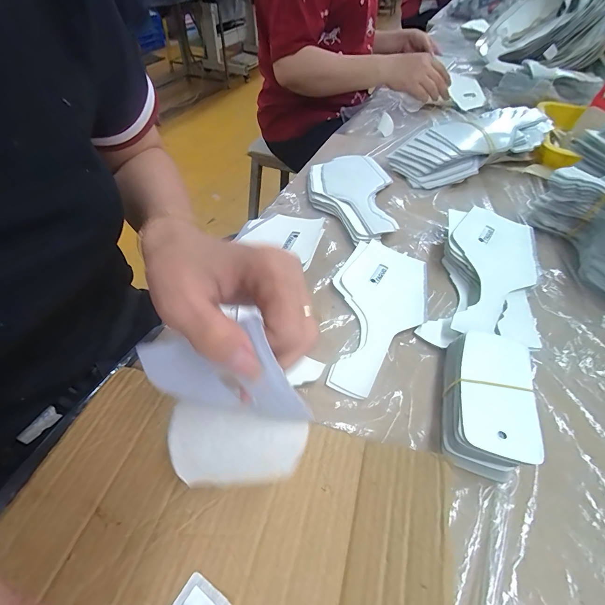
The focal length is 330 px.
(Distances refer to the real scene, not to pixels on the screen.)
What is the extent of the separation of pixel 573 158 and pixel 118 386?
2.133 ft

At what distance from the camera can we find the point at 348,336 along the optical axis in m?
0.333

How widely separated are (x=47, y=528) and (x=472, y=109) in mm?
858

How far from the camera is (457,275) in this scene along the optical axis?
0.389m

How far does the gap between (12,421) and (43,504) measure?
0.230ft

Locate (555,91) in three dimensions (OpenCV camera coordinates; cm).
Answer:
(50.4, -42.0, 65.8)

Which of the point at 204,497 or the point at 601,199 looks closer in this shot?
the point at 204,497

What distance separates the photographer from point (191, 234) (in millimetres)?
202

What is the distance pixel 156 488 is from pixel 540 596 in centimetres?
25.7

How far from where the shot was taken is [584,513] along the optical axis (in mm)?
234

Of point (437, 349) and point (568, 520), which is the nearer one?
point (568, 520)

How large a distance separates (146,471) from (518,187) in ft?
1.988

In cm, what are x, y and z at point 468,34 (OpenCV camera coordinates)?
(51.6, -83.4, 102.7)

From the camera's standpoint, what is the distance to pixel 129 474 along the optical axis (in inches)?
9.31

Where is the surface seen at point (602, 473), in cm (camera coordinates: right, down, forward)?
(22.7, 12.9, 25.0)

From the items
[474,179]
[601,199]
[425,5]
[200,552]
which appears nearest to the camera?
[200,552]

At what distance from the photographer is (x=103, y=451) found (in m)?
0.247

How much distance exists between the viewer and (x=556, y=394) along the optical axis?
0.948 ft

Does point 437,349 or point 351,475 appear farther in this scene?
point 437,349

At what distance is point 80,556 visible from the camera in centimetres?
20.7

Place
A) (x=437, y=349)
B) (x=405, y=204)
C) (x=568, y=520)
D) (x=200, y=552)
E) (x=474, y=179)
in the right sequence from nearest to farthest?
(x=200, y=552) < (x=568, y=520) < (x=437, y=349) < (x=405, y=204) < (x=474, y=179)

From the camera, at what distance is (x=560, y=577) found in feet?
0.691

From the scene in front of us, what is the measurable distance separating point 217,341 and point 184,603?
0.167 meters
